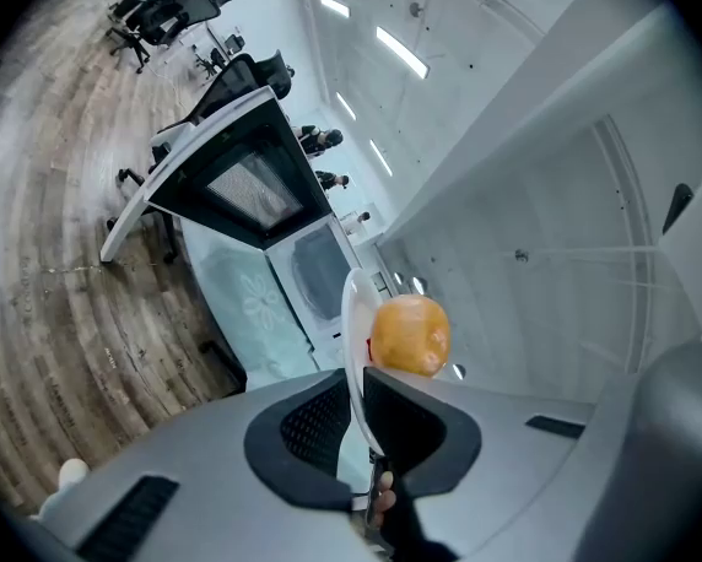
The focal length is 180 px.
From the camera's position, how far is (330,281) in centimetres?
54.8

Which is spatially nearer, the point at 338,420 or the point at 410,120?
the point at 338,420

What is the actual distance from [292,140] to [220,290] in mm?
338

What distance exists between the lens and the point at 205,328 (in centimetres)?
95.6

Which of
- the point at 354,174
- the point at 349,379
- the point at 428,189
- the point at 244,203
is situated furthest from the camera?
the point at 354,174

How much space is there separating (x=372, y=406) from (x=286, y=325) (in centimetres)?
43.8

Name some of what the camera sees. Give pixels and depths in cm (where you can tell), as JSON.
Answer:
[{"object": "microwave", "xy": [316, 266], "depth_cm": 54.8}, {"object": "floor", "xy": [43, 254]}, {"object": "food", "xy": [410, 335], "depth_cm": 11.8}, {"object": "plate", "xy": [352, 328]}, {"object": "tablecloth", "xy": [246, 308], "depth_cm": 36.9}]

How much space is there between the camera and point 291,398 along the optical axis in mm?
73

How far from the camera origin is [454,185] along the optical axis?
65.55 inches

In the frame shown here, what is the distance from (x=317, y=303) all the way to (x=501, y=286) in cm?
317.8

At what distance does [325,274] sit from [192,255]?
0.361 metres

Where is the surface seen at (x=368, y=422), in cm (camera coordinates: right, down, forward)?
(1.1, 9.0, 10.1)

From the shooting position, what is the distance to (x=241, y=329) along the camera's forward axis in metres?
0.369

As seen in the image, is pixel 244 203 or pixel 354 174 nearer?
pixel 244 203

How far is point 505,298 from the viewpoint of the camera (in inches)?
97.86

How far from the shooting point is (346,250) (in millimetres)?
532

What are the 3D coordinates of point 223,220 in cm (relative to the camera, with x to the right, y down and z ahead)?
(-26.6, -12.7, 33.4)

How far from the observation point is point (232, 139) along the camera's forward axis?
0.193 metres
